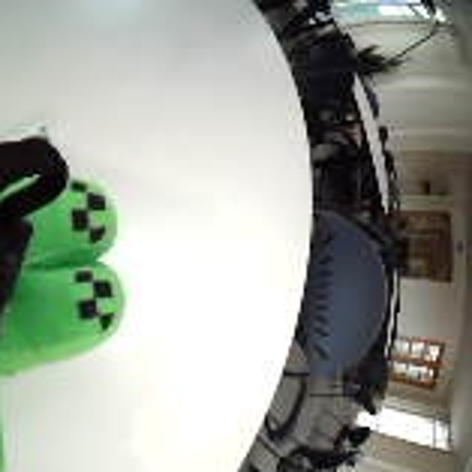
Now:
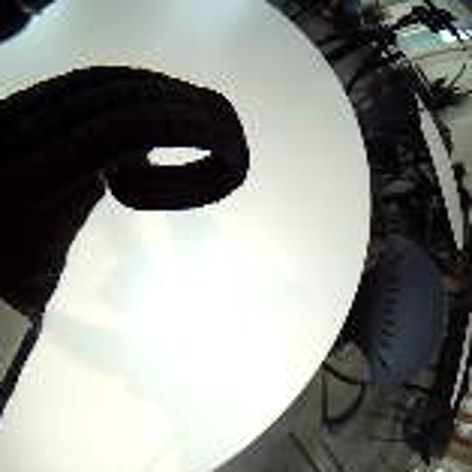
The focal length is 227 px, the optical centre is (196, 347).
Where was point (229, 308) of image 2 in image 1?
[108, 440]
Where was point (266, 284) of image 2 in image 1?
[166, 371]
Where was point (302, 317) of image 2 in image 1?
[234, 391]
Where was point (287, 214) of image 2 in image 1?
[194, 220]
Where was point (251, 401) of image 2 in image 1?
out of view
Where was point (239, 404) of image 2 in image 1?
out of view
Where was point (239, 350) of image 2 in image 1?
out of view
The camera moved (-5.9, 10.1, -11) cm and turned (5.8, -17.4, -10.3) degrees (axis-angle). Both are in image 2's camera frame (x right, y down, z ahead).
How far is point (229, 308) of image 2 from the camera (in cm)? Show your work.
In image 1: (108, 440)
Lens distortion: too large to triangulate
Depth by eye ≈ 23.6 cm
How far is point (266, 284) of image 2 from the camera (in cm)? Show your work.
In image 1: (166, 371)
Lens distortion: small
With the camera's turn undone = (166, 371) rotated by (-5.8, 17.4, 10.3) degrees = (229, 395)
Parallax in y = 395 − 284 = 111 px
Pixels from centre = 395 − 347 = 48 px
Depth = (focal length × move down − pixels from centre × move ahead) / parallax = (227 × 10.1 − 48 × (-11)) / 111 = (2292.7 − (-528)) / 111 = 2820.7 / 111 = 25.4 cm
